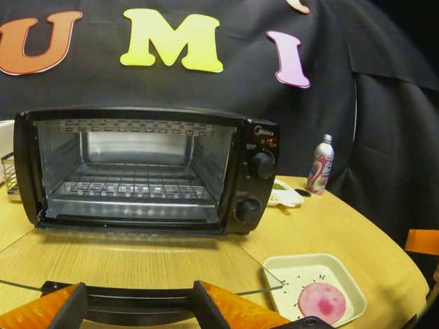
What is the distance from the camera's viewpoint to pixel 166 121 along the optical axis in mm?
235

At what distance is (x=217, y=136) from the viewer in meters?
0.311

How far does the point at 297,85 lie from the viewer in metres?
0.793

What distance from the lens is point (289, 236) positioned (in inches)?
13.72

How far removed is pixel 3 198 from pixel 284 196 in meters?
0.587

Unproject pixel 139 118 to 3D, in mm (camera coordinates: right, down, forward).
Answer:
(-81, -57, 219)

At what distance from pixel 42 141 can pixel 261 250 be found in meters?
0.343

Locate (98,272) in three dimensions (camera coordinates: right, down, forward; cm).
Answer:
(-12.6, 13.5, 18.9)

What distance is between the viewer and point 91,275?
180 millimetres

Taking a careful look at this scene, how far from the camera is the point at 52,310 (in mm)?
65

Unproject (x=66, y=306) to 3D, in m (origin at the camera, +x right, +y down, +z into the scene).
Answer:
(-0.073, 0.084, 0.072)

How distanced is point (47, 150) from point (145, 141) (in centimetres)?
24.5

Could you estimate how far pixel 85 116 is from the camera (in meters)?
0.196

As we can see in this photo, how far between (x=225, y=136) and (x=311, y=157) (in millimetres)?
720

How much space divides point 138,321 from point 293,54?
988 mm

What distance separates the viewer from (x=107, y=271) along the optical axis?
0.638 ft

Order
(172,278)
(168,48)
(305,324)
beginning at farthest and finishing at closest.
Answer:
(168,48) → (172,278) → (305,324)

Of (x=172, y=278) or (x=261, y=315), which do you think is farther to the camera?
(x=172, y=278)

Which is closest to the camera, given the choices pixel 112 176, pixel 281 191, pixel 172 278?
pixel 172 278

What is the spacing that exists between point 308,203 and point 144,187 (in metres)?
0.386

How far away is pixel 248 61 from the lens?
709mm

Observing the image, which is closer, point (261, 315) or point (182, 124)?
point (261, 315)
